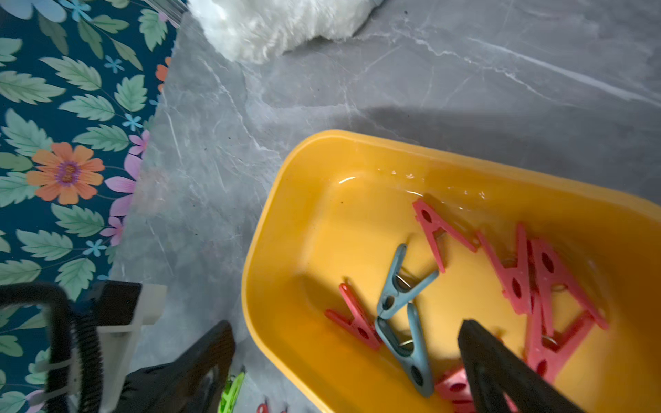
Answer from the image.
Relative to the hand, does the green clothespin @ [232, 386] fall on the left or right?

left

how far forward along the gripper's pointing direction is the green clothespin @ [232, 386] relative to the finger tips

0.076 m

What is the up/down distance the TCP must travel in the tool frame to align with the green clothespin @ [232, 386]?

0.190 m down

